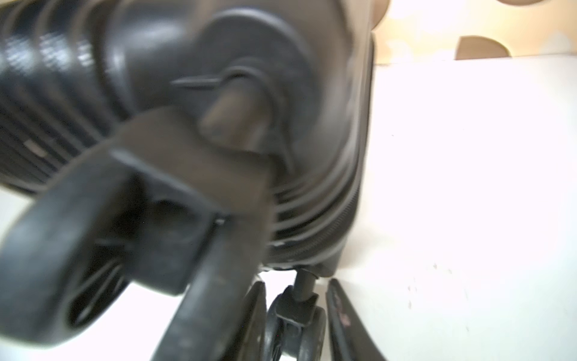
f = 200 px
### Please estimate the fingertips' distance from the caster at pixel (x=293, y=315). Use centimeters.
7.2 centimetres

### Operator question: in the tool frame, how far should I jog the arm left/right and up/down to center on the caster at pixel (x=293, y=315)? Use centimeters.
0.2 centimetres to the right and 6.6 centimetres down

